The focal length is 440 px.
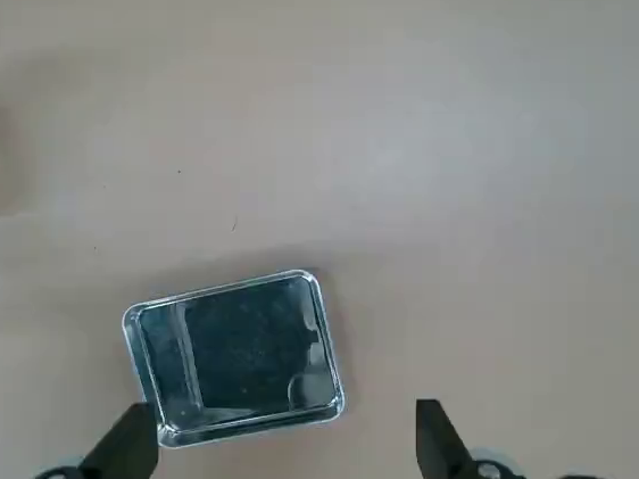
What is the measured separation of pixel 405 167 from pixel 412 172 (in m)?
0.010

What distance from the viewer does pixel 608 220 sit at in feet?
1.777

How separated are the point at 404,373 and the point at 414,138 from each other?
302 millimetres

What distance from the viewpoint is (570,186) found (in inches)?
21.29

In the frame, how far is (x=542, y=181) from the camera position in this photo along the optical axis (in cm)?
54.2

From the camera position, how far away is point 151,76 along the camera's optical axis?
1.831 feet

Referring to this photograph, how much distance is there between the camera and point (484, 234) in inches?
21.74

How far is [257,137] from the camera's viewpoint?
0.557m

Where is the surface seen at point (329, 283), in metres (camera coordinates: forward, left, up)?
(0.569, -0.012, -0.058)

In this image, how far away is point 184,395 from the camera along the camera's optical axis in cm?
58.9

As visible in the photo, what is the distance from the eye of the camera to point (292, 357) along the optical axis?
57.7cm

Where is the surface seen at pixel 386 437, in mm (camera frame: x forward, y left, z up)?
(583, -89, -266)

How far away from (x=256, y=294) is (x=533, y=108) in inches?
16.24

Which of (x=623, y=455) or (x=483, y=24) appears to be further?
(x=623, y=455)

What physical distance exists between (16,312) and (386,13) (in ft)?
2.059

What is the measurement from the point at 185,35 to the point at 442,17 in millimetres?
316

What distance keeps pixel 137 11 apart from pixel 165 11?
37 millimetres

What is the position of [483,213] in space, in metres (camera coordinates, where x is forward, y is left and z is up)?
(0.550, -0.204, 0.032)

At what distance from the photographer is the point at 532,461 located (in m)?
0.574

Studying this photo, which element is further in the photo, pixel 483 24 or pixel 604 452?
pixel 604 452
